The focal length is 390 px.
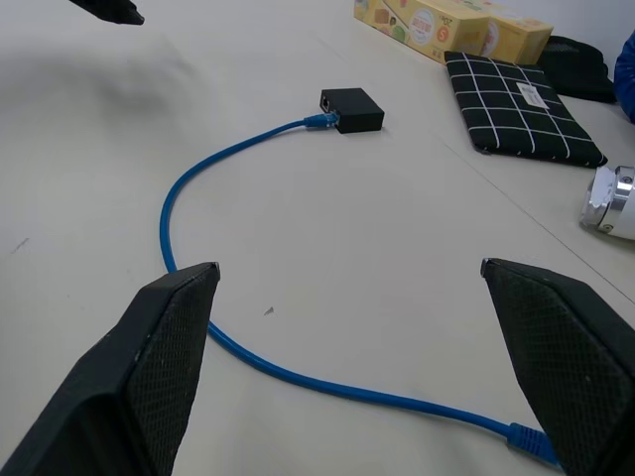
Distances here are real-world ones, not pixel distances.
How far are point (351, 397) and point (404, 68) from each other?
44.4cm

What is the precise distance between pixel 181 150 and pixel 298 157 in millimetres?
93

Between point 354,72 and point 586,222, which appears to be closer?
point 586,222

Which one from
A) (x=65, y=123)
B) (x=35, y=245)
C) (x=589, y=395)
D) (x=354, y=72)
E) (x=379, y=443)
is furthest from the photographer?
(x=354, y=72)

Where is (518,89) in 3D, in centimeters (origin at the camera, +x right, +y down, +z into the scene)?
(23.6, -17.0, 44.5)

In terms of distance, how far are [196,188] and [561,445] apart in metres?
0.254

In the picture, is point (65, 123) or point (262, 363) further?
point (65, 123)

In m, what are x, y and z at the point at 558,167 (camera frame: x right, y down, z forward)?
(0.232, -0.067, 0.367)

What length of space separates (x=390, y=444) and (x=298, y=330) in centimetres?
6.9

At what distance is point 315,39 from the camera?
0.540 m

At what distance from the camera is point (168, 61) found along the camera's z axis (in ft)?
1.370

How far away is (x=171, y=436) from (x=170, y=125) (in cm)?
30.8

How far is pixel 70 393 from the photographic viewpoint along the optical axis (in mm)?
55

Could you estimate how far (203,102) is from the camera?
14.41 inches

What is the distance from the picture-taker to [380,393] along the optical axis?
0.590ft

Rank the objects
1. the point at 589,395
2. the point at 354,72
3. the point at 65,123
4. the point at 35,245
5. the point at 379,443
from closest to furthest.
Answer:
the point at 589,395 < the point at 379,443 < the point at 35,245 < the point at 65,123 < the point at 354,72

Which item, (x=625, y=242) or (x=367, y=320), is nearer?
(x=367, y=320)

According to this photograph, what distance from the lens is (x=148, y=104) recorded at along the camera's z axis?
352 mm

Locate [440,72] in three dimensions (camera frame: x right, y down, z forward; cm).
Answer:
(16.6, -21.4, 50.6)

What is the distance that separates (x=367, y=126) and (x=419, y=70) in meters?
0.198

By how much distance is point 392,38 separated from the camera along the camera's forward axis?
58.4 centimetres

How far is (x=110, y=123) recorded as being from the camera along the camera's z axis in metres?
0.323

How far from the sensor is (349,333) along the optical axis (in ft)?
0.676
